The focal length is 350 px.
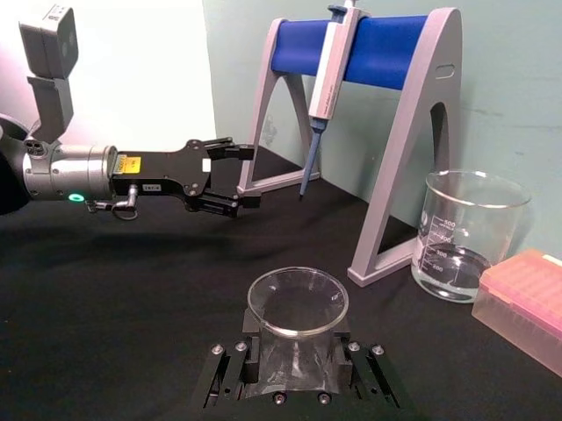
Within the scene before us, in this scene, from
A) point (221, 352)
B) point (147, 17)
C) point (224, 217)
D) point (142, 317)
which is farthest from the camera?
point (147, 17)

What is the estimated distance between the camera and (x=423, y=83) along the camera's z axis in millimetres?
310

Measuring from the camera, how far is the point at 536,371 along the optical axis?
28.7cm

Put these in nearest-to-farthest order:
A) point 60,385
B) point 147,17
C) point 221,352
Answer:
point 221,352
point 60,385
point 147,17

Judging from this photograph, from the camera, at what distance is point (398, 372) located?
28.7cm

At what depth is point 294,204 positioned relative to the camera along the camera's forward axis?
0.561m

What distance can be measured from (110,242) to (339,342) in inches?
15.97

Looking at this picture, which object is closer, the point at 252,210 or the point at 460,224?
the point at 460,224

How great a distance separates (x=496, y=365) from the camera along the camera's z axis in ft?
0.961

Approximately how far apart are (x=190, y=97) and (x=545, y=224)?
920 mm

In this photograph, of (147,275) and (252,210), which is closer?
(147,275)

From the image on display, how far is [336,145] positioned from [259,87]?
16.9cm

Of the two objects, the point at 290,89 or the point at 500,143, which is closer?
the point at 500,143

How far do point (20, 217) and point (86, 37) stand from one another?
0.538m

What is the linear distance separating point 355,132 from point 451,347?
0.357m

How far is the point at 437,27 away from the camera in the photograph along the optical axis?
29.8 cm

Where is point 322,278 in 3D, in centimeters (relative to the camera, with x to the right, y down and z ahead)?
(2.1, 3.2, 16.2)

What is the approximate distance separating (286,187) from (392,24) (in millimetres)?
333

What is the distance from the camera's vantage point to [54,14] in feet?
0.779

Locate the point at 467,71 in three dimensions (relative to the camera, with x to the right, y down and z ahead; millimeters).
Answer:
(210, -155, 381)

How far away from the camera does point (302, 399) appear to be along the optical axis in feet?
0.338

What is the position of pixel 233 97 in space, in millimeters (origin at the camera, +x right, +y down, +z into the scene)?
(-121, -301, 919)

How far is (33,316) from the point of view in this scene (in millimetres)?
343
